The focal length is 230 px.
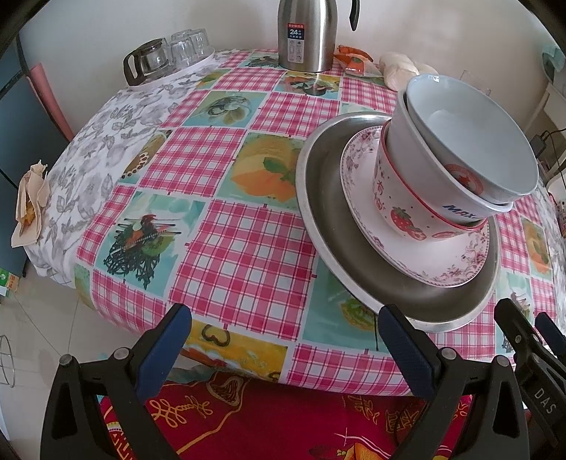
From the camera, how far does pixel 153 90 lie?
405 millimetres

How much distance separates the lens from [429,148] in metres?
0.10

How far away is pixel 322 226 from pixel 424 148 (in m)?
0.09

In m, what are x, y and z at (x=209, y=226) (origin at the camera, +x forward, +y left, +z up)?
(0.228, 0.076, 0.004)

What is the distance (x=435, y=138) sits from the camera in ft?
0.30

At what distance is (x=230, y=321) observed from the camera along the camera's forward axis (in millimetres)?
179

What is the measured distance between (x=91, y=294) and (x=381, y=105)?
535 millimetres

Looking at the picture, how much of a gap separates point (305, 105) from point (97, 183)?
1.195 ft

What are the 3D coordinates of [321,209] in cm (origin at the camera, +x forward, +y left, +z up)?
(17.5, -3.0, 1.6)

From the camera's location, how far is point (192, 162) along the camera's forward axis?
0.27m

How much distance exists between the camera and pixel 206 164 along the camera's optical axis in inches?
10.65

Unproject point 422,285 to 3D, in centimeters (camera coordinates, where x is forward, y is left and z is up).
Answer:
(17.2, -12.7, -4.9)

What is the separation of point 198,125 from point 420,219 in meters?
0.33

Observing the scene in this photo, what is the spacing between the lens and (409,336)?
0.07 meters

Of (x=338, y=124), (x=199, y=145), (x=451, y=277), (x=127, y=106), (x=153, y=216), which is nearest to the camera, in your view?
(x=451, y=277)

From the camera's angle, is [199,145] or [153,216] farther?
[199,145]

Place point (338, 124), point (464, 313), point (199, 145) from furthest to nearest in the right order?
point (199, 145), point (338, 124), point (464, 313)

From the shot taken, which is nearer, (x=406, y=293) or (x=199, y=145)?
(x=406, y=293)

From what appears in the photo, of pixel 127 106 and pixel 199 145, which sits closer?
pixel 199 145

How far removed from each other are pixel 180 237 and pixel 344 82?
419mm

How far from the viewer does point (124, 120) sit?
352 millimetres

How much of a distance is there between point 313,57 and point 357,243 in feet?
1.40

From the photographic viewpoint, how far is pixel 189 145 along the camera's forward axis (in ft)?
0.96
